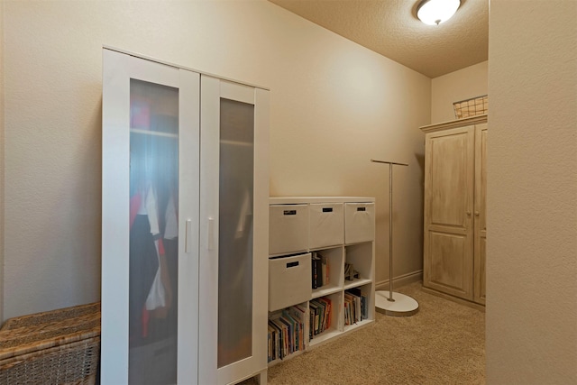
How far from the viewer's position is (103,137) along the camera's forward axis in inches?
46.0

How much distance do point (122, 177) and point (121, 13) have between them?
46.3 inches

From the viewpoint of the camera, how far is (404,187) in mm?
3377

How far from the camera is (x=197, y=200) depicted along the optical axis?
54.5 inches

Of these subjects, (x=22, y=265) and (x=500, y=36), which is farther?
(x=22, y=265)

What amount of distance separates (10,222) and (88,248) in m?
0.38

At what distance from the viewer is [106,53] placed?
116 cm

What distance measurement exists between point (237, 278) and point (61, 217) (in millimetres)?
1060

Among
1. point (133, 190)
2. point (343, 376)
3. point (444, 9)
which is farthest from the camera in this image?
point (444, 9)

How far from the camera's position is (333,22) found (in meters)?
2.52

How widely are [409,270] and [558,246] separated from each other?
3051mm

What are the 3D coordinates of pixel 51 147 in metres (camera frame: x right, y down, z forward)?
(-1.33, -0.25, 1.50)

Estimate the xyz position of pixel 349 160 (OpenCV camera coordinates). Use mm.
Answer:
(651, -338, 2850)

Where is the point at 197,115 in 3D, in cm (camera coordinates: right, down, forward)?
(-47, -40, 138)

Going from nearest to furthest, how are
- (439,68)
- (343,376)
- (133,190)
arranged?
(133,190) < (343,376) < (439,68)

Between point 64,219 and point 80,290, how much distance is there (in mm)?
429

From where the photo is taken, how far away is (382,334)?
7.37 ft

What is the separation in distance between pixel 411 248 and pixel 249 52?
9.71 feet

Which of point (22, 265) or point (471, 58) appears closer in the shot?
point (22, 265)

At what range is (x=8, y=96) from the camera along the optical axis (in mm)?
1397

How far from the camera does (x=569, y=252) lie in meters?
0.63

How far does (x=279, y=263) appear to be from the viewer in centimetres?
186

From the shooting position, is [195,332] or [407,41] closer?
[195,332]
